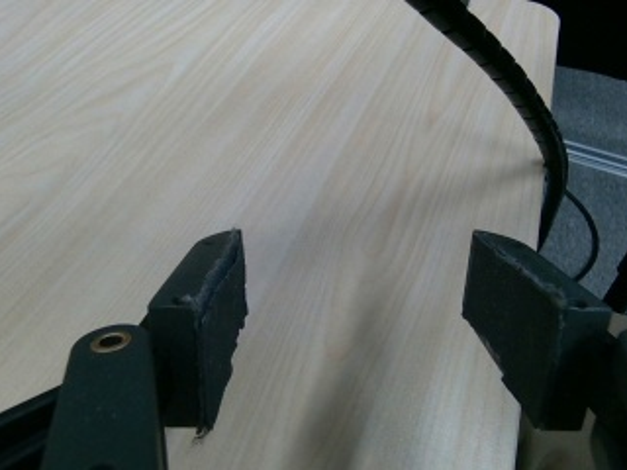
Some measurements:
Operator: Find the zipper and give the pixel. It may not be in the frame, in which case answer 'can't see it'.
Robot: can't see it
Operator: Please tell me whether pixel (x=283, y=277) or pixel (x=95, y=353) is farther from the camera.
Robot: Pixel (x=283, y=277)
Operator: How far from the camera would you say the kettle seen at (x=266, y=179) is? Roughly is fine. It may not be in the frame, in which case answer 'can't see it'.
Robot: can't see it
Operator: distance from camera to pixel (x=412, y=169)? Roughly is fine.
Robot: 22cm
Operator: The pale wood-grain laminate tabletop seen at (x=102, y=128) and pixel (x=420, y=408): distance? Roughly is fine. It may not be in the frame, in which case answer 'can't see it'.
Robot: 21cm
